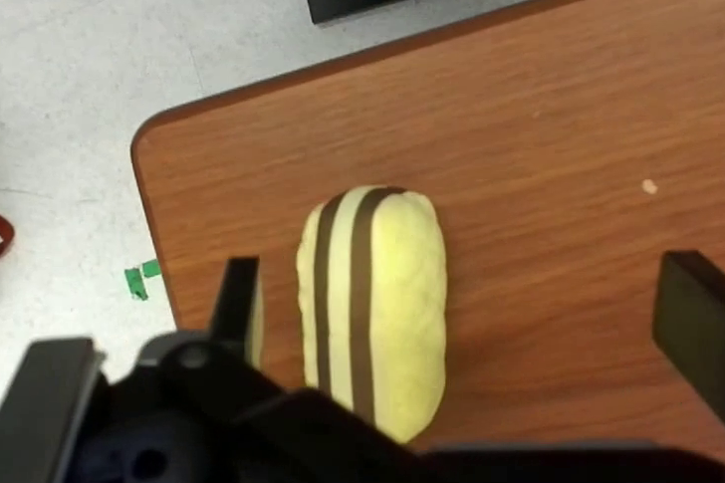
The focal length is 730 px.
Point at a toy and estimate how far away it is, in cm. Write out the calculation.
Position in the image: (381, 303)
Edges: (301, 314), (445, 314)
Size in pixels = 445 - 301 = 144 px
Physical size: about 5.0 cm
Distance = focal length * physical size / size in pixels = 730 * 5.0 / 144 = 25.3 cm
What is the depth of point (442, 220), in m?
0.277
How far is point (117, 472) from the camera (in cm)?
11.2
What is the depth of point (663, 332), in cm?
15.9
